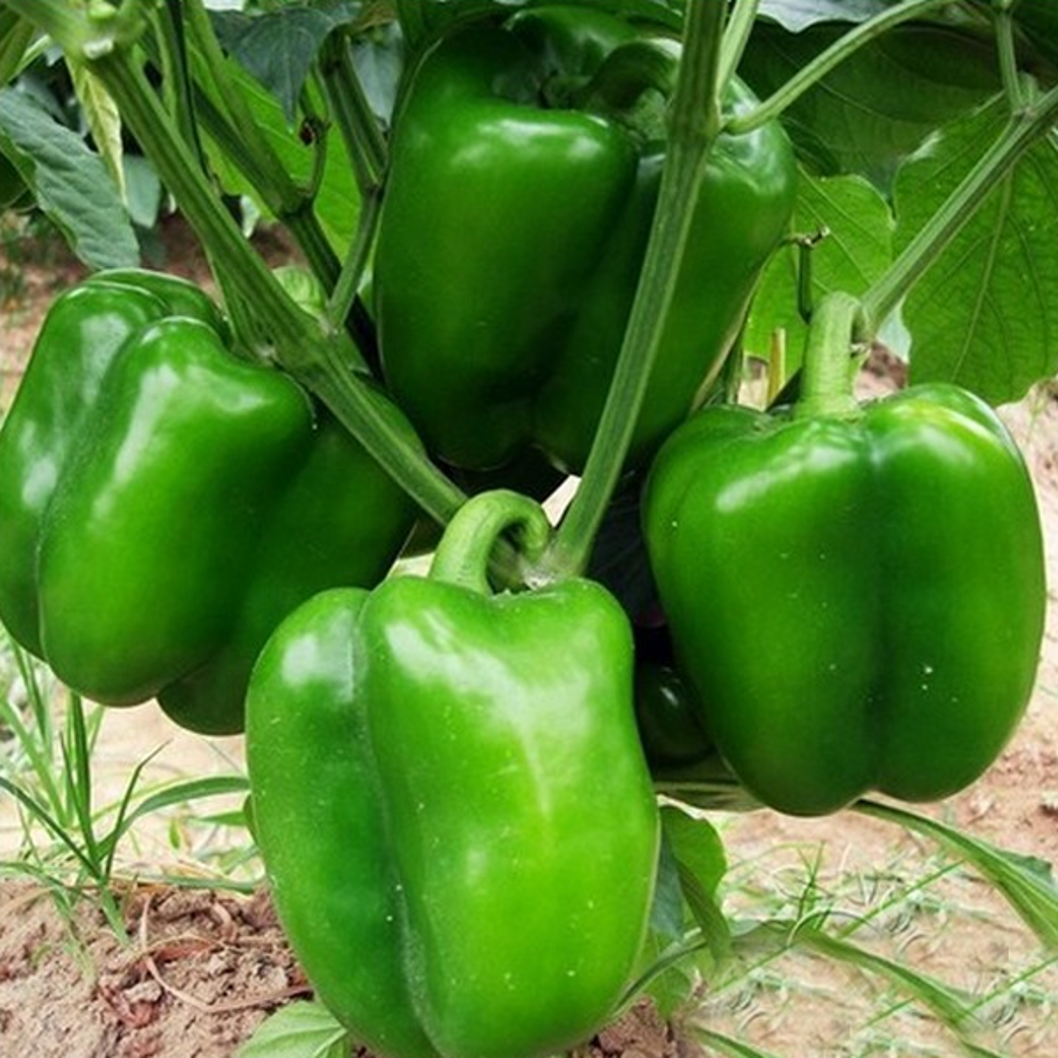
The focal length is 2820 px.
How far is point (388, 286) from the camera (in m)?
0.665
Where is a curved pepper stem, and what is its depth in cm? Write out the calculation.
Pixel: (831, 358)
Endpoints: (822, 415), (841, 291)
Apparent size = √((841 − 822)² + (415 − 291)²) = 125 px
Actual size ≈ 2.9 cm
Distance from the camera = focal length × actual size / apparent size = 2820 × 2.9 / 125 = 65.4 cm
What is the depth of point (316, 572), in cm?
66.4
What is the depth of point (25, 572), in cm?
66.9
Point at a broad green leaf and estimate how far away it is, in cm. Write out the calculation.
Pixel: (873, 92)
Endpoints: (759, 94), (998, 83)
Apparent size = √((998 − 759)² + (94 − 83)²) = 239 px
Actual size ≈ 6.2 cm
Distance from the camera = focal length × actual size / apparent size = 2820 × 6.2 / 239 = 73.2 cm
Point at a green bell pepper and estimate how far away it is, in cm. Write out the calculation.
Pixel: (852, 589)
Endpoints: (813, 328), (908, 797)
Apparent size = √((908 − 813)² + (797 − 328)²) = 479 px
Actual size ≈ 10.6 cm
Distance from the camera = focal length × actual size / apparent size = 2820 × 10.6 / 479 = 62.4 cm
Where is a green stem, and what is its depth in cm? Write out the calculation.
Pixel: (272, 297)
Endpoints: (99, 60), (445, 519)
Apparent size = √((445 − 99)² + (519 − 60)²) = 575 px
Actual size ≈ 12.8 cm
Distance from the camera = focal length × actual size / apparent size = 2820 × 12.8 / 575 = 62.8 cm
